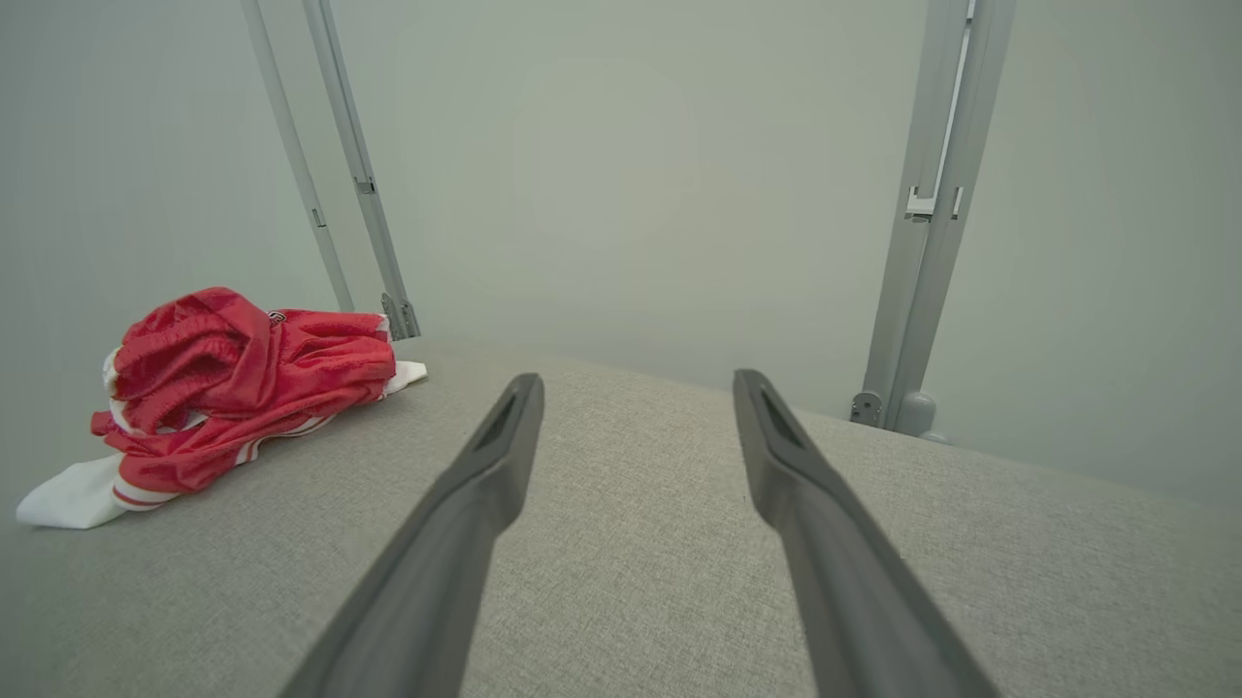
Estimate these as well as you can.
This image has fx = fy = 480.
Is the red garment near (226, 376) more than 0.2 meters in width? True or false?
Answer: false
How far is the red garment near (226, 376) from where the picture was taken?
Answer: approximately 352 millimeters
